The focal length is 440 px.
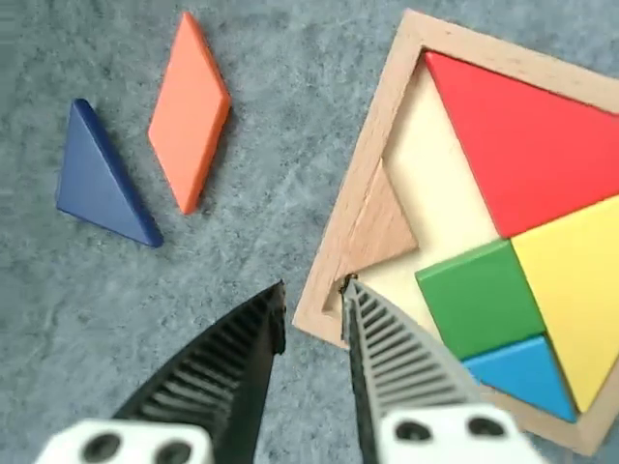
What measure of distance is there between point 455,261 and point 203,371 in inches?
4.05

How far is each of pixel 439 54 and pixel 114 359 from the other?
18.7 cm

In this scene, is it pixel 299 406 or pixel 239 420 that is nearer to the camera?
pixel 239 420

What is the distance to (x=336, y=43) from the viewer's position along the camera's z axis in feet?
0.539

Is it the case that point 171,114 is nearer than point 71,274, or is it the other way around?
point 171,114

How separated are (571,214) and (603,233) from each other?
0.040ft

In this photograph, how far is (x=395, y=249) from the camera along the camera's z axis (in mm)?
167

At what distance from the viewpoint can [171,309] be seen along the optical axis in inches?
7.61

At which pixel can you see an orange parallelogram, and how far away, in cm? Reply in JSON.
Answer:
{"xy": [191, 110], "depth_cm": 16.8}

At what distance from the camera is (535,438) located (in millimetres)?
170

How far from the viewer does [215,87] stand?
0.542ft

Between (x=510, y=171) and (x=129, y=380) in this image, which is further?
(x=129, y=380)

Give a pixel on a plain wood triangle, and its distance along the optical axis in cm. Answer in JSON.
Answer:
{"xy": [379, 231], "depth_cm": 16.8}

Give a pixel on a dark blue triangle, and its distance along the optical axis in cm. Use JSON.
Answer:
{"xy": [98, 178], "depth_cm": 17.9}

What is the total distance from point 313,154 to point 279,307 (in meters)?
0.075

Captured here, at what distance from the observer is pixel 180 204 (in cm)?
17.6

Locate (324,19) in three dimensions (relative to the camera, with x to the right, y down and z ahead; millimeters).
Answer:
(6, -79, 164)

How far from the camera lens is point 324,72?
0.547ft

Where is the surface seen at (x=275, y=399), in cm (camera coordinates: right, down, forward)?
(-1.5, 7.3, 19.0)

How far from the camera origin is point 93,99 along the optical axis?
0.609ft
